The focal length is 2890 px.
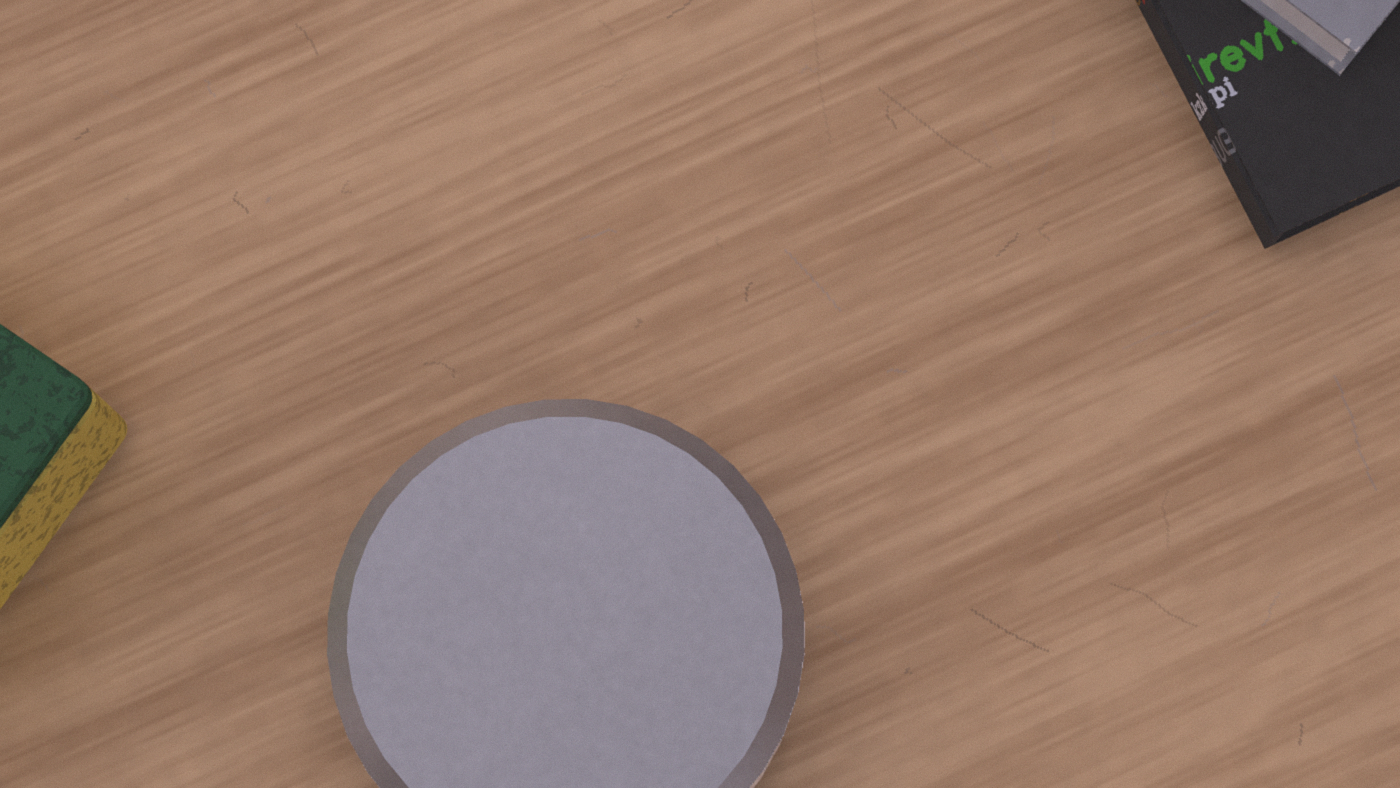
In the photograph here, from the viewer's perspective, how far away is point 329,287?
0.557 metres

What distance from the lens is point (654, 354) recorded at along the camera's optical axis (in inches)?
21.81

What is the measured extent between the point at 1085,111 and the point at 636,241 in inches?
3.60

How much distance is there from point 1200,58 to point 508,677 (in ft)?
0.588

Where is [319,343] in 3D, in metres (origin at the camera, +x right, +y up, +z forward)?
(-0.073, 0.010, 0.554)

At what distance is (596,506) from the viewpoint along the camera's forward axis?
51.3 centimetres

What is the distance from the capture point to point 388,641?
0.508 meters

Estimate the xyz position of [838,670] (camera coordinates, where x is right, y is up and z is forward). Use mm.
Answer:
(26, -52, 542)

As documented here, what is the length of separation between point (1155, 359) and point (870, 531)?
0.211 ft

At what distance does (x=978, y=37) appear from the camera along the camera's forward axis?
56.6 centimetres

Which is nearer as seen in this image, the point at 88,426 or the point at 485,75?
the point at 88,426

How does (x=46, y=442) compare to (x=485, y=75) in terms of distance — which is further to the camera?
(x=485, y=75)

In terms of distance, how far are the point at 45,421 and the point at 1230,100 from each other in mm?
230

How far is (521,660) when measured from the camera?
50.8cm

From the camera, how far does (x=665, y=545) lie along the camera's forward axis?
20.14 inches

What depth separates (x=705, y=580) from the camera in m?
0.510
